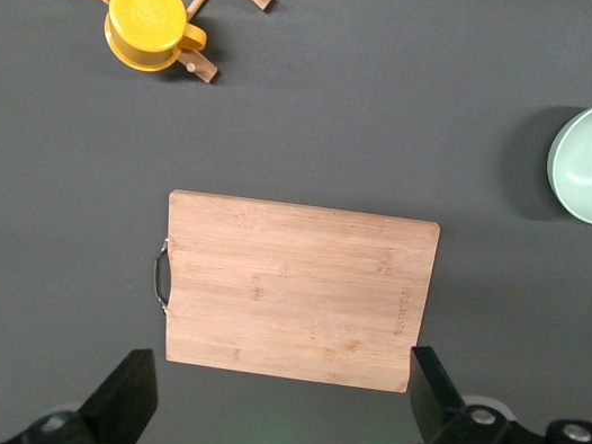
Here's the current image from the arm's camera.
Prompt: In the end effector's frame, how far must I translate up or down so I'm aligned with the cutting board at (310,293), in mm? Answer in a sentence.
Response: The gripper should go 77 mm down.

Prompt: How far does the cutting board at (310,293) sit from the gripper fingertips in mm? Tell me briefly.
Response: 395 mm in a straight line.

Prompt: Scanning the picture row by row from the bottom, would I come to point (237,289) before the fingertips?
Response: No.

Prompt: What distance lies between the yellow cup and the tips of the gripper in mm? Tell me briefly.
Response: 352 mm from the fingertips.

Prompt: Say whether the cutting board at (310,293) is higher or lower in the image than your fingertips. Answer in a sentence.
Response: The cutting board at (310,293) is higher in the image.

